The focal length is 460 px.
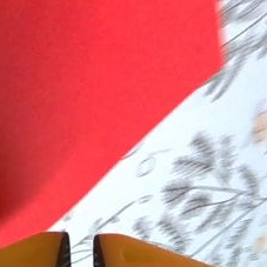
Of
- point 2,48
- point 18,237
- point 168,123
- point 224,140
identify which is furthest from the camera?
point 224,140

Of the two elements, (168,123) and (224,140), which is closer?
(168,123)

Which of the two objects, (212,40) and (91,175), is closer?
(91,175)

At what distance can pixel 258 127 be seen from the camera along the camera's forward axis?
192 millimetres

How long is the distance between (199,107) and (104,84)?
47 mm

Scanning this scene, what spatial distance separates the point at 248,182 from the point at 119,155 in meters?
0.09

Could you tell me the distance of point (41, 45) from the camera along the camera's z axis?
100 millimetres

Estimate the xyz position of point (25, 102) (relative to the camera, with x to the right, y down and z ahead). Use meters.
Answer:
(-0.025, -0.007, 0.103)

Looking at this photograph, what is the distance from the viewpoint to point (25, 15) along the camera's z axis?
0.10m

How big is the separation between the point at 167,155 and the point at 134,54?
1.61 inches

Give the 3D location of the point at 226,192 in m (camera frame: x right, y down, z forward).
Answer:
(0.036, 0.023, 0.190)

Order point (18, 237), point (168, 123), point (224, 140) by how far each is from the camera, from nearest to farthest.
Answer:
1. point (18, 237)
2. point (168, 123)
3. point (224, 140)

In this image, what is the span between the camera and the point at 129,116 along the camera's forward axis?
0.13 meters

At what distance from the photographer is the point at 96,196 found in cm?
13.2

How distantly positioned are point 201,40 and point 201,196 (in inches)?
2.41

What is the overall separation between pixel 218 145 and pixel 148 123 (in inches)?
1.72

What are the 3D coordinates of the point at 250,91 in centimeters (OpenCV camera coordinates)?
(4.3, -1.6, 17.7)

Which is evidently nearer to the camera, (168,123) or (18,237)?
(18,237)

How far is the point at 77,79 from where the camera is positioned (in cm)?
11.2

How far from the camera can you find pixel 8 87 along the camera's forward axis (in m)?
0.10

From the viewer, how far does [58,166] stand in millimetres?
117

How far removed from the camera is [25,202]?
0.11m
